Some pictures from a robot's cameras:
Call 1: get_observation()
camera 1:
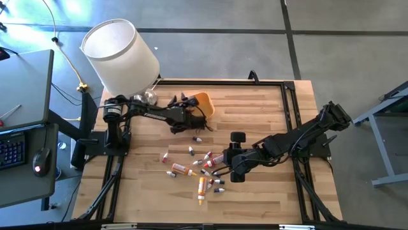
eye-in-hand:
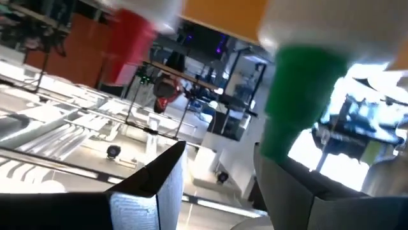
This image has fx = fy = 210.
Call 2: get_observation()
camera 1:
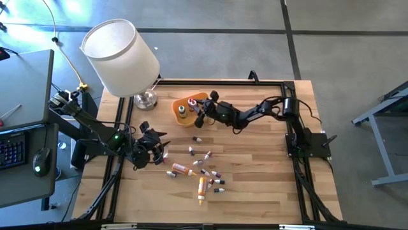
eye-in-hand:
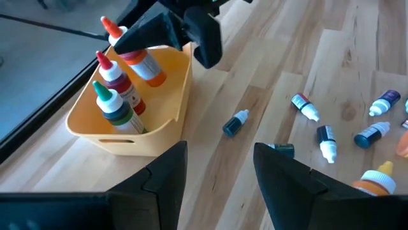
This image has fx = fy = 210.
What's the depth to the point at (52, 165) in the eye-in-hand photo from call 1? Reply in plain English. The depth is 2.47 meters.
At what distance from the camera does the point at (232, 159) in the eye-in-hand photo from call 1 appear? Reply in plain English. Estimated at 3.78 meters.
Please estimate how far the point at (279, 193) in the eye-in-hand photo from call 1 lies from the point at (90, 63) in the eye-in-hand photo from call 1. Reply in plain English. Roughly 2.87 meters in a straight line.
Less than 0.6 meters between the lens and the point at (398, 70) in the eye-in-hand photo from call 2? Yes
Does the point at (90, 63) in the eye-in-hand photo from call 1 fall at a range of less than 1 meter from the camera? No
